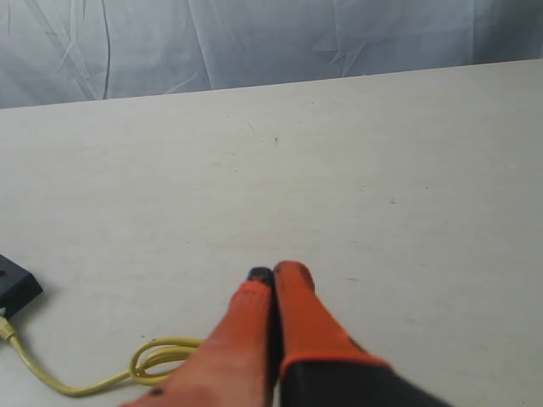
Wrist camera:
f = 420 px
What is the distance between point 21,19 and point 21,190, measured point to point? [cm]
44.0 cm
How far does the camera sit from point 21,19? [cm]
77.4 cm
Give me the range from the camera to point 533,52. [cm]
71.4 cm
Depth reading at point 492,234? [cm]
35.2 cm
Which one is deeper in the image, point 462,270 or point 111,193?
point 111,193
